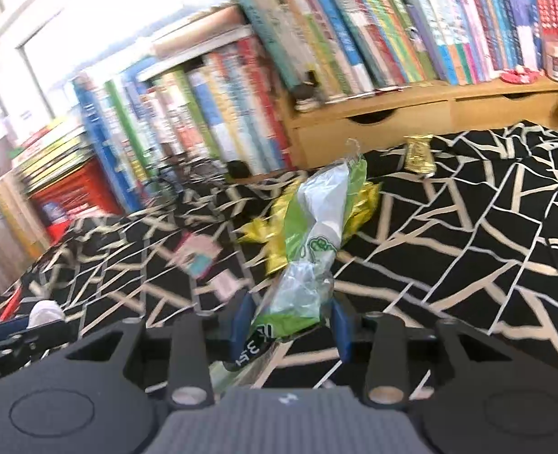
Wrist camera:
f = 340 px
the surface at (349, 30) camera depth: 0.45 metres
farther from camera (the surface at (193, 427) vs the surface at (543, 312)): the surface at (543, 312)
the surface at (371, 195) range from camera: 0.38 metres
depth excess of the surface at (419, 118) over the surface at (187, 441): 0.40 metres
